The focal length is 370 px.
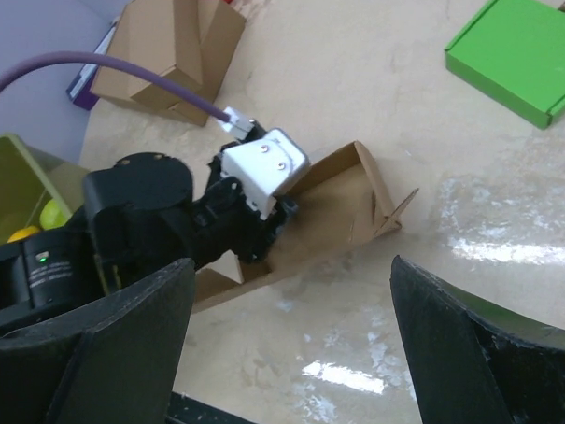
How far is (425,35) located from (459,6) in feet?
0.15

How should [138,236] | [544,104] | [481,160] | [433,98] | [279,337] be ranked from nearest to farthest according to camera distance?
[138,236], [544,104], [481,160], [433,98], [279,337]

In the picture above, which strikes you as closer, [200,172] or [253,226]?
[253,226]

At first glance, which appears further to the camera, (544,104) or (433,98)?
(433,98)

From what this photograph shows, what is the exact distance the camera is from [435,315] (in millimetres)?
98

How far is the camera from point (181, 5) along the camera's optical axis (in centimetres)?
52.9

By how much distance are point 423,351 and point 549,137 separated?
1.066 ft

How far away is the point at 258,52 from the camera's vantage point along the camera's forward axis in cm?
56.5

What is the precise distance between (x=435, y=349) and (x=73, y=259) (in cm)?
25.8

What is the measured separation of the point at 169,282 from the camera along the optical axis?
119mm

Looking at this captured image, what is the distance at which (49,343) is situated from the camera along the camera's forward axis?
0.06 m

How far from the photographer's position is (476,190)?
1.169 feet

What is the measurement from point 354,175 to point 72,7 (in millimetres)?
764

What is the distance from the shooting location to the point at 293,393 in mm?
410

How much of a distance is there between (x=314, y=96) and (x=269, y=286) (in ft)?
0.83

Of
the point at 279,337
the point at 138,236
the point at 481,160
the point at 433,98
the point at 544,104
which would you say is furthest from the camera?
the point at 279,337

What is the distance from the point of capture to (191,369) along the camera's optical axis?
1.621ft

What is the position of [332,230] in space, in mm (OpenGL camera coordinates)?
(59, -21, -429)

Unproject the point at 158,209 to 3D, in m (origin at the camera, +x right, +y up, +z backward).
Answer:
(-0.080, 0.001, -0.239)

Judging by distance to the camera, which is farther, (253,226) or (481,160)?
(481,160)

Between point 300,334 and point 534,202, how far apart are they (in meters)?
0.28

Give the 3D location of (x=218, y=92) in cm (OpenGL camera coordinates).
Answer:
(-10.1, 19.0, -59.2)

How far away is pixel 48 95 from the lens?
764 millimetres
